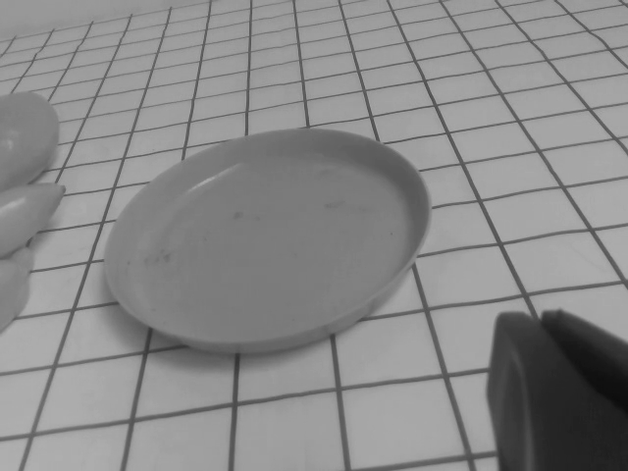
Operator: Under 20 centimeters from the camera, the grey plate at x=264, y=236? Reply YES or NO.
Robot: NO
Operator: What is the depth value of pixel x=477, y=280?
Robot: 31.1 centimeters
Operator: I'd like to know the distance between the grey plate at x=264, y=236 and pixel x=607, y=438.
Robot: 29.8 centimeters
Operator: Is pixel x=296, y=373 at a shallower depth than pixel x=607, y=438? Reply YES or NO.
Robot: NO
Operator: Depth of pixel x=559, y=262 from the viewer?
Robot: 31.2 centimeters
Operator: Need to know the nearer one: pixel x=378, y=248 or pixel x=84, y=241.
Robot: pixel x=378, y=248
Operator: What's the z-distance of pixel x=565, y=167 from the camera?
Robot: 37.0 centimeters
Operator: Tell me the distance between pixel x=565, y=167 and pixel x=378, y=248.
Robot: 13.3 centimeters
